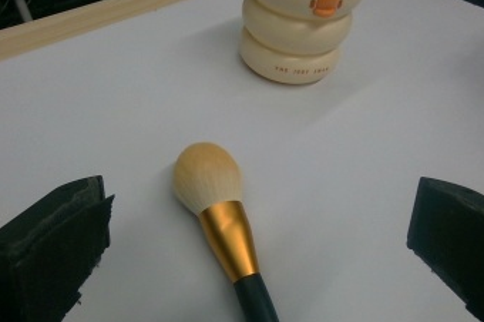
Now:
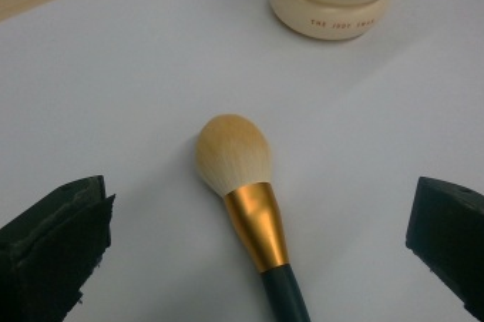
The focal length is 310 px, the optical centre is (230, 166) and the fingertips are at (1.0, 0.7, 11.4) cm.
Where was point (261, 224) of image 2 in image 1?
[233, 237]
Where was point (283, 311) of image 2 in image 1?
[255, 317]
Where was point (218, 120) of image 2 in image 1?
[194, 146]
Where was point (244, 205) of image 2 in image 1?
[217, 221]
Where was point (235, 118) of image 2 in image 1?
[209, 145]
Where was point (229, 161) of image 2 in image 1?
[204, 181]
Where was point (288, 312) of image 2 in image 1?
[259, 318]
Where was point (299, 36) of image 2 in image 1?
[266, 80]
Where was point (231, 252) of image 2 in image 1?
[205, 266]
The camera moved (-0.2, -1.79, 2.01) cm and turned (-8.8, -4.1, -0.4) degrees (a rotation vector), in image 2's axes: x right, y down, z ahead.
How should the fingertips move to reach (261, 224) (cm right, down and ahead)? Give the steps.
In image 1: (233, 237)
Lens distortion: small
Corrected for the turn = (233, 237) rotated by (8.8, 4.1, 0.4) degrees = (255, 188)
Shift in y = 188 - 224 = -36 px
Pixels from centre = 188 - 166 = 22 px
Depth = (focal length * move down - pixels from centre * move ahead) / shift = (310 * (-1.79) - 22 * 2.01) / (-36) = (-554.9 - 44.22) / (-36) = -599.12 / (-36) = 16.6 cm
Right of the camera = (x - centre x) * depth / focal length = (261 - 230) * 16.6 / 310 = 1.7 cm
Down from the camera = (y - centre y) * depth / focal length = (224 - 166) * 16.6 / 310 = 3.1 cm
Offset = (right, down, depth) - fingertips = (1.7, 3.1, 16.6) - (1.0, 0.7, 11.4) = (0.7, 2.4, 5.2) cm
Would the fingertips close on that exact spot? no
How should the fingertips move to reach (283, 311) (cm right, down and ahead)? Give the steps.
In image 1: (255, 317)
Lens distortion: small
Corrected for the turn = (255, 317) rotated by (8.8, 4.1, 0.4) degrees = (275, 263)
Shift in y = 263 - 311 = -48 px
Pixels from centre = 263 - 166 = 97 px
Depth = (focal length * move down - pixels from centre * move ahead) / shift = (310 * (-1.79) - 97 * 2.01) / (-48) = (-554.9 - 194.97) / (-48) = -749.87 / (-48) = 15.6 cm
Right of the camera = (x - centre x) * depth / focal length = (283 - 230) * 15.6 / 310 = 2.7 cm
Down from the camera = (y - centre y) * depth / focal length = (311 - 166) * 15.6 / 310 = 7.3 cm
Offset = (right, down, depth) - fingertips = (2.7, 7.3, 15.6) - (1.0, 0.7, 11.4) = (1.7, 6.6, 4.2) cm
Would the fingertips close on that exact spot? no
